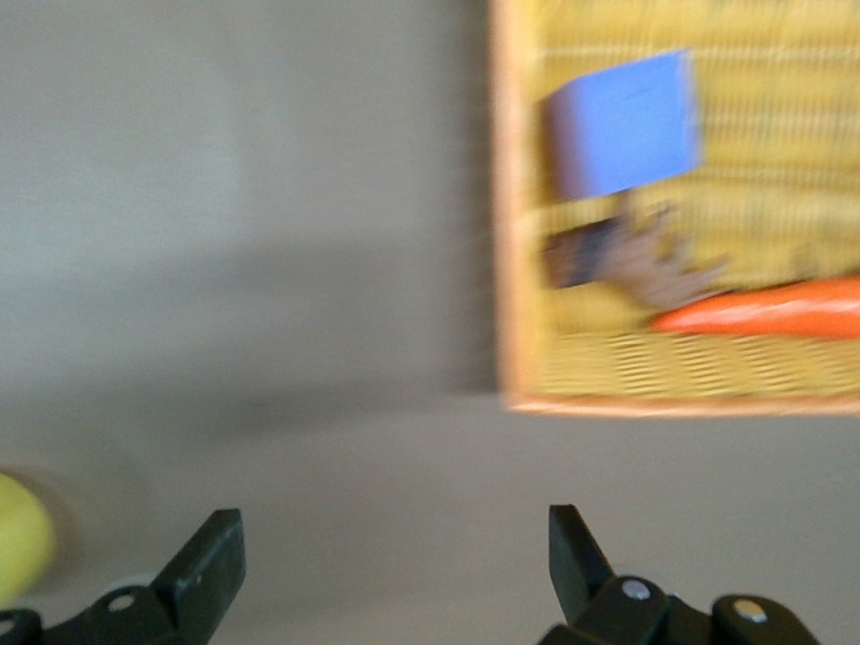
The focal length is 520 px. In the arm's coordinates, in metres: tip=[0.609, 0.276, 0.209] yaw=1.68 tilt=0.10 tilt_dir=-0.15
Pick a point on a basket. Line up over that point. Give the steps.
Basket: at (771, 200)
Where the gripper would land: (421, 351)
Error right in the image ≈ 0.234 m
Error up in the image ≈ 0.099 m
Image right, in the arm's axes = (cos(yaw), sin(yaw)) = (cos(1.68), sin(1.68)) = (-0.109, 0.994)
Image up, in the arm's axes = (-sin(yaw), cos(yaw)) = (-0.994, -0.109)
Move = error right · image right + error up · image up = 0.234 · (-0.109, 0.994) + 0.099 · (-0.994, -0.109) = (-0.124, 0.222) m
Goal = tip + move = (0.609, 0.276) + (-0.124, 0.222) = (0.485, 0.498) m
Length of the move = √((-0.124)² + 0.222²) = 0.254 m
Lined up already (within 0.02 m)? 0.254 ≥ 0.02, so no
